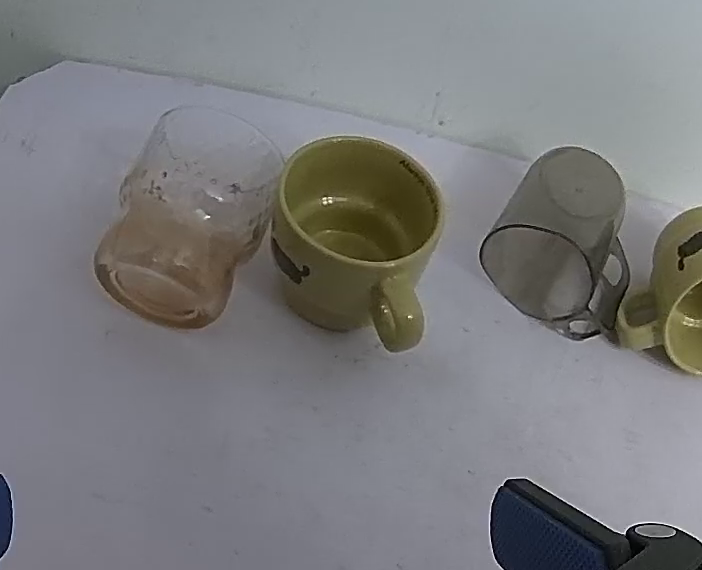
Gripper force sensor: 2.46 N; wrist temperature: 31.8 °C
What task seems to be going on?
The gripper seems to be about to pick up or arrange cups on the table.

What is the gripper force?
2.46 N

Depth reading at the white table at pixel x=253, y=427? Measure in m.
Roughly 0.388 m

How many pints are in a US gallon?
8 pints

Find the depth of the spot at x=365, y=484. Measure in m.
Roughly 0.382 m

Which sits closer to the camera, the spot at x=88, y=19 or the spot at x=475, y=483, in this frame?
The spot at x=475, y=483

Can you estimate how far the spot at x=54, y=532 is from the white table at pixel x=253, y=427? Measure in m.
Roughly 0.119 m

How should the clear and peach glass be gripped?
Gently, since it may break

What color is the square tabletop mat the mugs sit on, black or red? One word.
White

